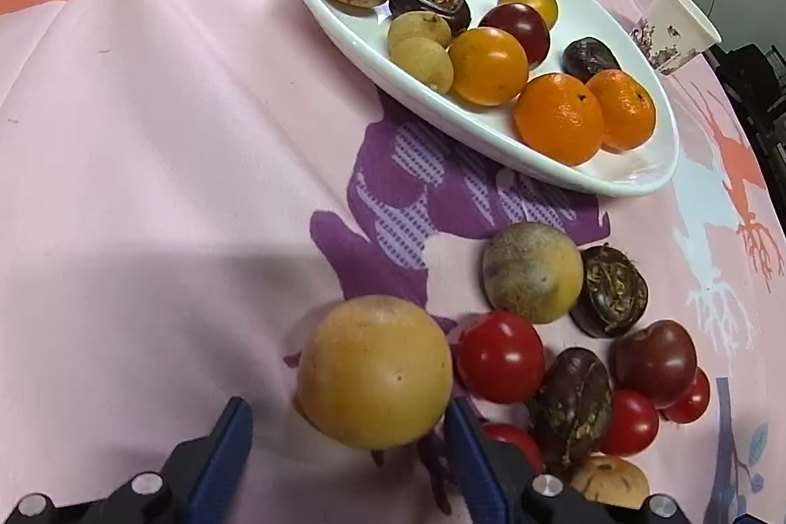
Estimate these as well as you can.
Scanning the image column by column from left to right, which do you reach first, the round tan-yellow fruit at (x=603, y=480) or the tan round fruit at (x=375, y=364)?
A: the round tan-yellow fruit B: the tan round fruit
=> B
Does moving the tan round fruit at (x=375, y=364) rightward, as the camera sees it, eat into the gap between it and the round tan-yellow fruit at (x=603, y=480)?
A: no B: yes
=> B
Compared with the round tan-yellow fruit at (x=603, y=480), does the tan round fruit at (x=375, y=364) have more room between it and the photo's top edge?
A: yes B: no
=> B
